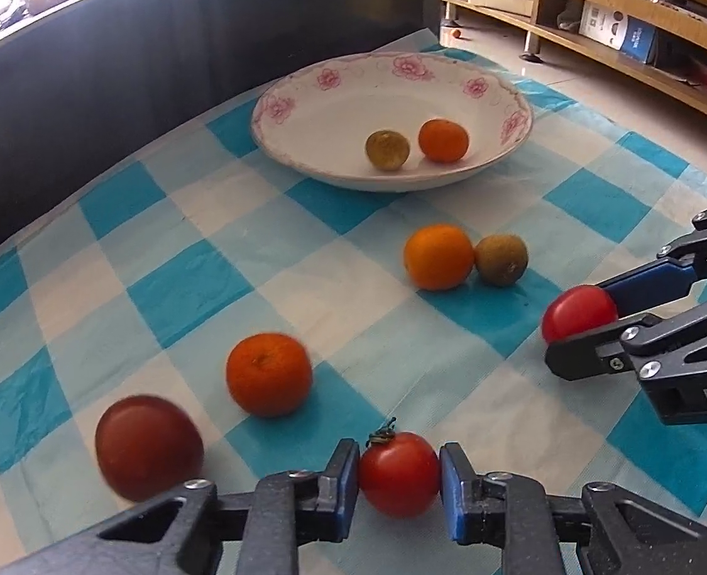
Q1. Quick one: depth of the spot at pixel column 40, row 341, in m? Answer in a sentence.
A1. It's about 0.220 m away.

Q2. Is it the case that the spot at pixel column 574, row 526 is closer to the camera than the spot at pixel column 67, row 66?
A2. yes

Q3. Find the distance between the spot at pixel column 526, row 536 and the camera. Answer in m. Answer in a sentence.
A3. It's about 0.071 m away.

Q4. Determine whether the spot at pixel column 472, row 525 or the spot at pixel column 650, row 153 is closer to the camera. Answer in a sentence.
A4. It looks like the spot at pixel column 472, row 525 is nearer.

